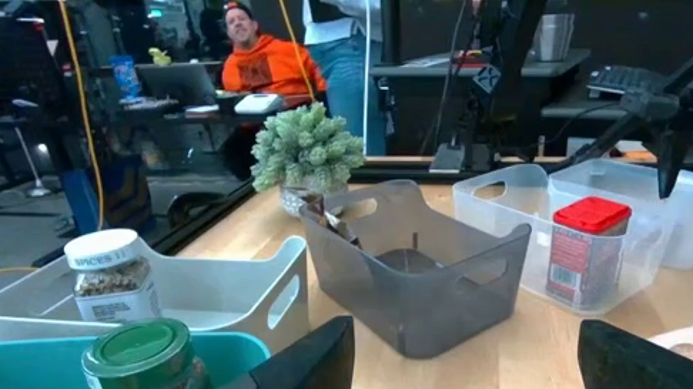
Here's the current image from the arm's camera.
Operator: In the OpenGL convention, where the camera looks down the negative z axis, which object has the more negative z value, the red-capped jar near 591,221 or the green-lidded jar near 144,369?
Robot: the red-capped jar
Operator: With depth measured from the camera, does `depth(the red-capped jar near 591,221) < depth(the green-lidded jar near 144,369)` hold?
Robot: no
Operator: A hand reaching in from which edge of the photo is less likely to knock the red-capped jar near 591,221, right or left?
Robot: left
